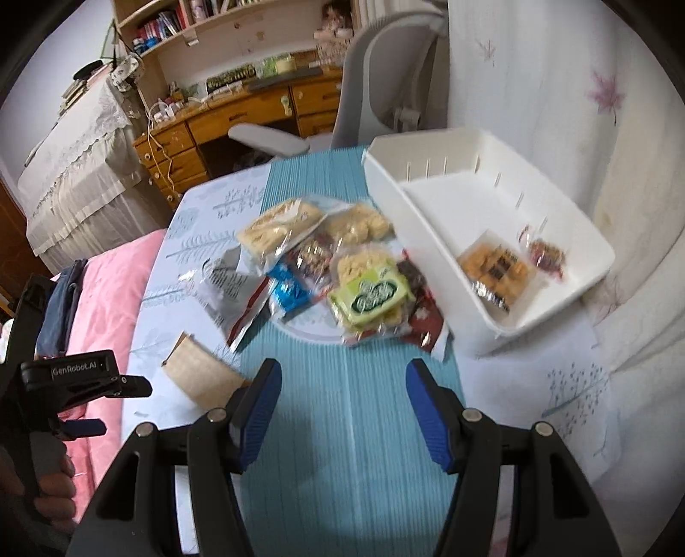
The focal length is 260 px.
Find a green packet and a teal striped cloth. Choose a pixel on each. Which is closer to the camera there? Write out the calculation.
Green packet: pixel (372, 294), depth ~ 23.4 cm
Teal striped cloth: pixel (343, 476), depth ~ 20.4 cm
Comparison: 20.4 < 23.4
Closer to the camera: teal striped cloth
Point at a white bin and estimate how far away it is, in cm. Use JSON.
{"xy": [445, 186], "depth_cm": 39.6}
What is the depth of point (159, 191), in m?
1.172
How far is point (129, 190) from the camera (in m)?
0.967
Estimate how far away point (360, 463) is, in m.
0.209
